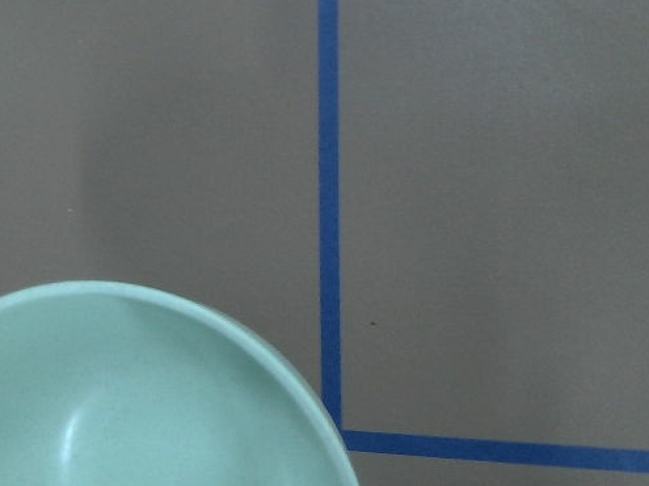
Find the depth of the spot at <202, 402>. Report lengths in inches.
7.6in
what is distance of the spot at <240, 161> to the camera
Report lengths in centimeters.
30.4cm
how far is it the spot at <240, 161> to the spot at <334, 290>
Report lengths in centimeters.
8.0cm
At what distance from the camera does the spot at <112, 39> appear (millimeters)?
315mm
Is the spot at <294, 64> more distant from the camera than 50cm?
no
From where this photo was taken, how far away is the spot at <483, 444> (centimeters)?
28.6cm
